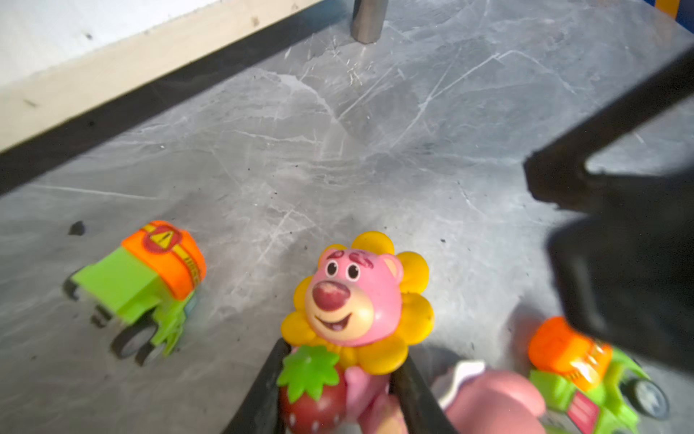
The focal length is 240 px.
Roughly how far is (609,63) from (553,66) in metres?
0.061

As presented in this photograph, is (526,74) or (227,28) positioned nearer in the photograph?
(227,28)

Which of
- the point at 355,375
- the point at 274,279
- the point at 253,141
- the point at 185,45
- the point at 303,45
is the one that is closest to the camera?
the point at 355,375

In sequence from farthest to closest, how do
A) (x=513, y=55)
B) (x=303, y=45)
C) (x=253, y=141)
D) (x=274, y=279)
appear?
(x=513, y=55)
(x=303, y=45)
(x=253, y=141)
(x=274, y=279)

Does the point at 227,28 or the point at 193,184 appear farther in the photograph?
the point at 193,184

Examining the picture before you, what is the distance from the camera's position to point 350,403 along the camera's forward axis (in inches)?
2.54

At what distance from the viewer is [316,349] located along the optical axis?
76mm

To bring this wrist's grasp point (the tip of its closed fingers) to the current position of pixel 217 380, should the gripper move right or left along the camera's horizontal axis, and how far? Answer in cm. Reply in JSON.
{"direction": "left", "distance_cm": 5.3}

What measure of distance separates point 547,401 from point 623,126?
0.346 feet

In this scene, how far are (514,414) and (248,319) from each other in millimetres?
113

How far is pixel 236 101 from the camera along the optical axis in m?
0.159

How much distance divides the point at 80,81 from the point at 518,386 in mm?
194

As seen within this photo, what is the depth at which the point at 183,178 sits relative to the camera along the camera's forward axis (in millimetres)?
137

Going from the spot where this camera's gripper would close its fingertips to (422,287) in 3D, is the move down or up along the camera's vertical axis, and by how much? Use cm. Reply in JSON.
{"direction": "up", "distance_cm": 2.4}

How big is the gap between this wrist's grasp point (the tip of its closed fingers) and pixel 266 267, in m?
0.054

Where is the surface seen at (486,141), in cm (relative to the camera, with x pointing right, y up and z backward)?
(10.4, 4.6, -17.1)

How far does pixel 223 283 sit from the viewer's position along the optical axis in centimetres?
12.1

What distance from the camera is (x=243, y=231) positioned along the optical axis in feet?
0.430

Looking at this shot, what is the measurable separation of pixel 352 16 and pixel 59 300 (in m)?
0.250

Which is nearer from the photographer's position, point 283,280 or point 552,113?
point 283,280

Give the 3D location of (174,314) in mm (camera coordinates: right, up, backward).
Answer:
(-67, -39, -100)

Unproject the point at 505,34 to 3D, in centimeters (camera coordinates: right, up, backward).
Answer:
(14.9, 14.7, -21.5)

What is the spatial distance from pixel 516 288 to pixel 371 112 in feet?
0.441

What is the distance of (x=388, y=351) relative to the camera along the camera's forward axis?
76mm

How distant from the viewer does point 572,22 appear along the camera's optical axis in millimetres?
233

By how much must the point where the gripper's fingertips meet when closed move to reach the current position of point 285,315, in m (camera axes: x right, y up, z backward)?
(-0.025, 0.004, -0.025)

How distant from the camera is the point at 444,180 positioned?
0.511 feet
